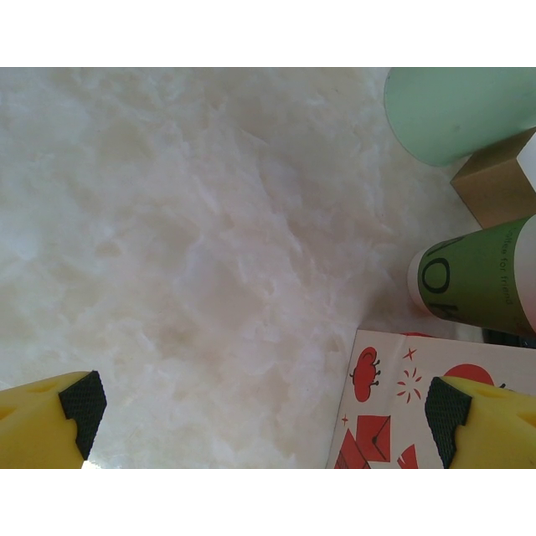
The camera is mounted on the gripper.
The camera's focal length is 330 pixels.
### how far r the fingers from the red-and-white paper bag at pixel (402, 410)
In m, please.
Close to 0.128 meters.

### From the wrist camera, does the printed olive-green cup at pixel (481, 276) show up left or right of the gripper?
Right, no doubt.

